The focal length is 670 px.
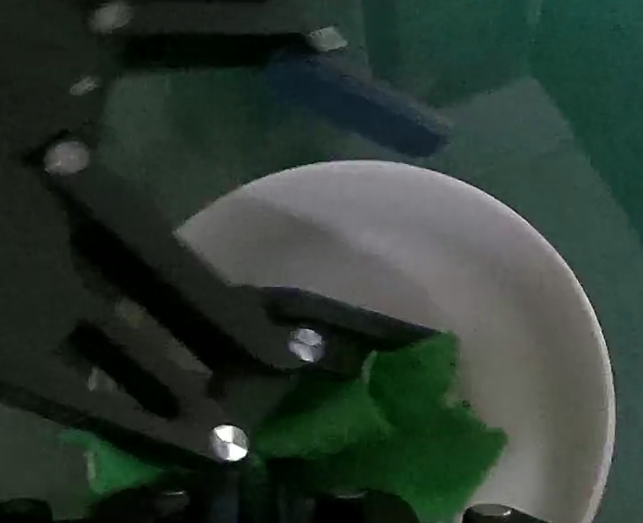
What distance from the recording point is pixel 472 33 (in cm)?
26.4

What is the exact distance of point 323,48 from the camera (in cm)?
18.2

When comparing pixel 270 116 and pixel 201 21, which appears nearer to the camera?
pixel 201 21

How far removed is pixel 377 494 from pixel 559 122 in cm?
18.8

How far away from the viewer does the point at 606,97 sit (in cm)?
24.4

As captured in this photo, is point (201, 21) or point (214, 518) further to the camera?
point (201, 21)

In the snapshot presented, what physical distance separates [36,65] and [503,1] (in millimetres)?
218

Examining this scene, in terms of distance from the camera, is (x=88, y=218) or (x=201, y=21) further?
(x=201, y=21)

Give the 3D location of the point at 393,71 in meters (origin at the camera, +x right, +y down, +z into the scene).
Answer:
(0.030, -0.076, 0.261)

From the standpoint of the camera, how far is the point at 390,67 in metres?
0.262

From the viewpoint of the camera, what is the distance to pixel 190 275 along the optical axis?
0.129 meters

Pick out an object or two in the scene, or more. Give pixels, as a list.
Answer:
- bowl (509, 278)
- cloth (399, 441)

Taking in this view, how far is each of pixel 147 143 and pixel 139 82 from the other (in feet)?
0.111

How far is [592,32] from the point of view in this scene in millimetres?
258

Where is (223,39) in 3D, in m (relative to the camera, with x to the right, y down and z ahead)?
(-0.023, -0.055, 0.157)

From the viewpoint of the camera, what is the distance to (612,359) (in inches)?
8.09

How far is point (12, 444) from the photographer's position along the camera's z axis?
8.63 inches

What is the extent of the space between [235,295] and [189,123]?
14.7 centimetres
